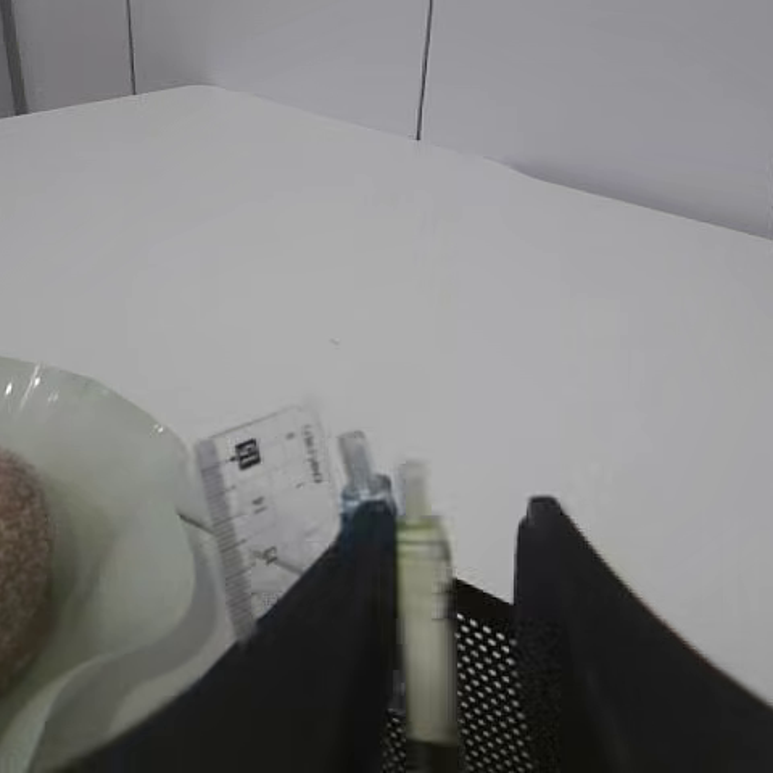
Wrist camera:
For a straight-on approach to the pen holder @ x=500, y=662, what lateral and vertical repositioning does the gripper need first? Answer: 1.0 centimeters to the right; 5.6 centimeters down
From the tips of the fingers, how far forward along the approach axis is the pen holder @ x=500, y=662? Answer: 2.7 centimeters
